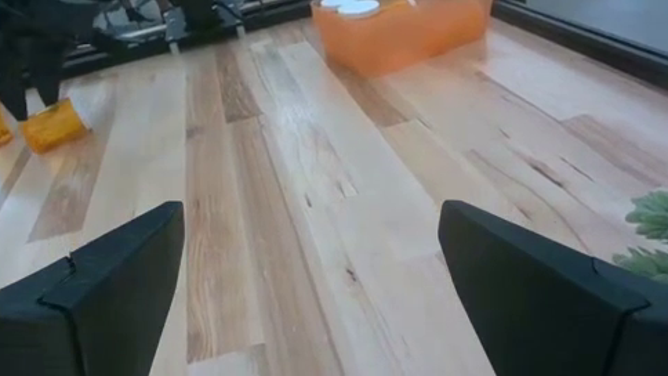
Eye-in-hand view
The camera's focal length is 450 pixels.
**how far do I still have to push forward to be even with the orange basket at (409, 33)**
approx. 39.6 centimetres

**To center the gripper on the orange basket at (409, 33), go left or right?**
right

